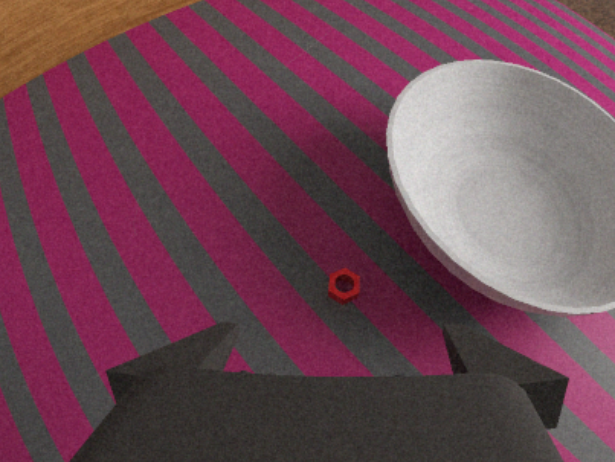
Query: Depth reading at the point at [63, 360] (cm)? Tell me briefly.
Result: Approximately 20.1cm.
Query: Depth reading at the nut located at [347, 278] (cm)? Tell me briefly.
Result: Approximately 22.5cm.
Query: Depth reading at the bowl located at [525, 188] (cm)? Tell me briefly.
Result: Approximately 25.9cm.
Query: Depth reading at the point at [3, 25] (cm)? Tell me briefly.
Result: Approximately 38.9cm.
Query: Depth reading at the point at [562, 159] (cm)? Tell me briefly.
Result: Approximately 25.8cm.
